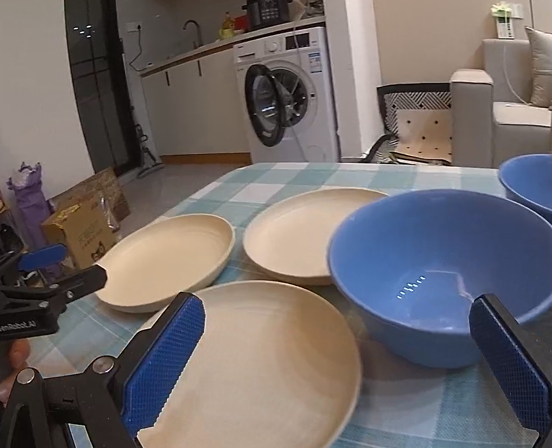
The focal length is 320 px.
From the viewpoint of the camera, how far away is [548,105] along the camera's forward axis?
3.753 ft

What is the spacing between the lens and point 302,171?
24.06 inches

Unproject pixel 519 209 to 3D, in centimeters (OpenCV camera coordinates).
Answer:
(18.5, -0.9, 19.6)

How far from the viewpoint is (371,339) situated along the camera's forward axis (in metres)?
0.238

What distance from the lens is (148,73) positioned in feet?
7.962

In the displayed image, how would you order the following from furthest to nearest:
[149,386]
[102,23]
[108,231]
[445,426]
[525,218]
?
[102,23] → [108,231] → [525,218] → [445,426] → [149,386]

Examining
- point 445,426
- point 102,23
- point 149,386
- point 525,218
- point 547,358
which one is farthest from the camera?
point 102,23

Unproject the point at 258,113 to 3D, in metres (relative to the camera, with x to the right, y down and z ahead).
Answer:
(-0.121, -0.650, 1.845)

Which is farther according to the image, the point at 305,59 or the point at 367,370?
the point at 305,59

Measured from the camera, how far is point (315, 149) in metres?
1.822

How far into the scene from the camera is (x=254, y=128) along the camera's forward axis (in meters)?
1.917

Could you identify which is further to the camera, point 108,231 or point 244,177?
point 108,231

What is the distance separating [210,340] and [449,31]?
209.8 cm

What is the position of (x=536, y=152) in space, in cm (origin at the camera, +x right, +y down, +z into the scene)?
(106.5, -29.0, 98.7)

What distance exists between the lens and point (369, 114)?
1.795 m

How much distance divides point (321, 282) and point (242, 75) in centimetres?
181.9

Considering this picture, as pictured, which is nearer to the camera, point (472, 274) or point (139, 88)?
point (472, 274)

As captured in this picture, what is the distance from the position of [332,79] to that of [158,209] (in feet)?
4.198

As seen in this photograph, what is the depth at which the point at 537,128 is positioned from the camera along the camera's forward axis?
0.942m

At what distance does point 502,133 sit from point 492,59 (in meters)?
0.712

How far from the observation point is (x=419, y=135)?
1.972 meters

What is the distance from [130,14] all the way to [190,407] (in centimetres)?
306.6

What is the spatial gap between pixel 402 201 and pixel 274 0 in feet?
6.239
